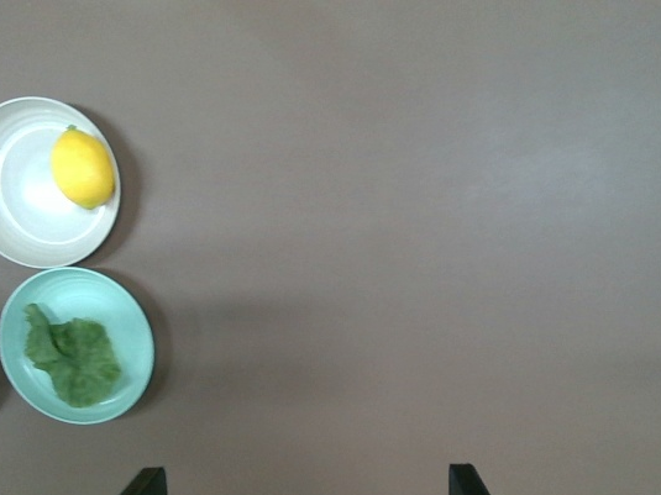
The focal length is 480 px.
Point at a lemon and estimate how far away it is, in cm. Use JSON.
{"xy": [82, 166], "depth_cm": 50.8}
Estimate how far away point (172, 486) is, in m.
0.62
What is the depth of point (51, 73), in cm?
55.7
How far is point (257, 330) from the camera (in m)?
0.58
